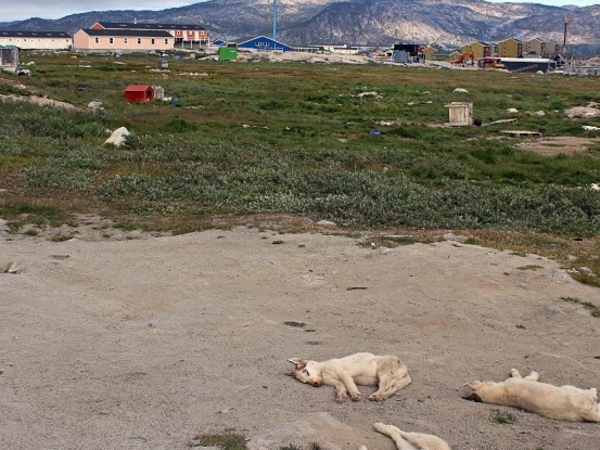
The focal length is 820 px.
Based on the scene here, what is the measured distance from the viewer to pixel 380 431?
23.6ft

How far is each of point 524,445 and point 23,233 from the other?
10.7 metres

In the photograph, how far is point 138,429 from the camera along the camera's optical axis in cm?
714

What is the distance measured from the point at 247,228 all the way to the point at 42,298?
4.93m

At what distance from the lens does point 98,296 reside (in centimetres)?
1139

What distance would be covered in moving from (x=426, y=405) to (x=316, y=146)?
19.4 meters

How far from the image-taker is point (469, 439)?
23.4 feet

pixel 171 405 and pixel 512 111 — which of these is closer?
pixel 171 405

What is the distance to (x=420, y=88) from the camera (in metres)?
58.4

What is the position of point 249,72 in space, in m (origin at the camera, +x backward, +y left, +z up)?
(-76.79, 4.73, 14.23)

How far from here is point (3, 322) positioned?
10.1m

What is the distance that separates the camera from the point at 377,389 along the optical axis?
8219 mm

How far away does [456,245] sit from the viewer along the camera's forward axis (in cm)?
1354

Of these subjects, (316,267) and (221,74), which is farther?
(221,74)

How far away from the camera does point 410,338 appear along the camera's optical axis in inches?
384

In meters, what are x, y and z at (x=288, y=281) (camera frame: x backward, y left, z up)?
(-12.09, 0.17, -0.83)

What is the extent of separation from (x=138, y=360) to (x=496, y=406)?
12.5ft

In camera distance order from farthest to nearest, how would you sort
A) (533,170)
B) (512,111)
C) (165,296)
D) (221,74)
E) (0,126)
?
(221,74) > (512,111) > (0,126) > (533,170) > (165,296)

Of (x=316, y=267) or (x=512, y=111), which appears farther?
(x=512, y=111)

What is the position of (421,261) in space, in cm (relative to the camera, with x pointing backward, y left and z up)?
(-1243, -185, -56)

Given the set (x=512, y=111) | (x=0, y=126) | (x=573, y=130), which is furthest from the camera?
(x=512, y=111)

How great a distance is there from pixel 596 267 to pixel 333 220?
16.9 ft

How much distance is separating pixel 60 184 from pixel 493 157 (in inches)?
508
